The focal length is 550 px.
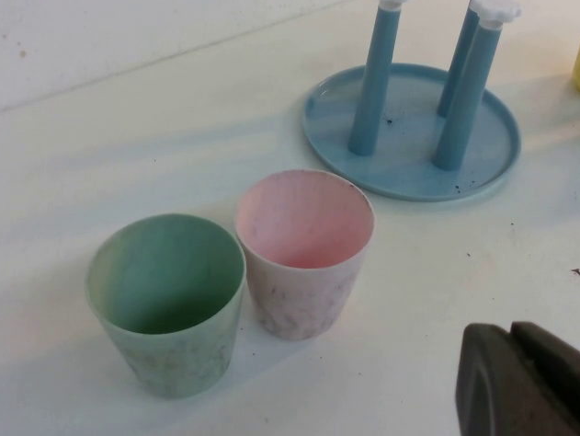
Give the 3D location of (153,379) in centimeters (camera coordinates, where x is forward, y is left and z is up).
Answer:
(29.9, 7.4, -8.7)

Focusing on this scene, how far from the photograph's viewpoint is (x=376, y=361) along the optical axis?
1.109 feet

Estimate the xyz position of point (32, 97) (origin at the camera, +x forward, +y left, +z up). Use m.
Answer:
(0.502, 0.231, 0.109)

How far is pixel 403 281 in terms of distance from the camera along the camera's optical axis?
38.1 cm

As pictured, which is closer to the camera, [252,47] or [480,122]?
[480,122]

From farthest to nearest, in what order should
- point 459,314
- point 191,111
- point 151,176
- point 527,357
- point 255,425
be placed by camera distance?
point 191,111, point 151,176, point 459,314, point 255,425, point 527,357

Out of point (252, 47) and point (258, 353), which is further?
point (252, 47)

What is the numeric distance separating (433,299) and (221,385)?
0.150 meters

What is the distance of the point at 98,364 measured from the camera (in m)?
0.332

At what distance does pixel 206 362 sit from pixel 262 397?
0.045 meters

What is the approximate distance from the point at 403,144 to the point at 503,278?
0.149 metres

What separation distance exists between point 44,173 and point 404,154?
11.56 inches

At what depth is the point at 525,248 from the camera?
1.330 ft

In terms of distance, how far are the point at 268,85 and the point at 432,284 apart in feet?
0.870

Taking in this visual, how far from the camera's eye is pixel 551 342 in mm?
100

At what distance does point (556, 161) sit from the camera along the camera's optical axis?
0.478 meters

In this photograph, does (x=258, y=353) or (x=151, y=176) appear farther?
(x=151, y=176)

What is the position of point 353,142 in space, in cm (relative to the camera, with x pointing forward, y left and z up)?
(46.4, -5.3, 6.3)

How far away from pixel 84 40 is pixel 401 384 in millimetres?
395

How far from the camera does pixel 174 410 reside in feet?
1.031

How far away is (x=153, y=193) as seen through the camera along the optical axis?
43.2 centimetres

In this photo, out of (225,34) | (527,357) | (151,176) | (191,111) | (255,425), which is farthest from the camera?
(225,34)

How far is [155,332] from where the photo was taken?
33.3cm
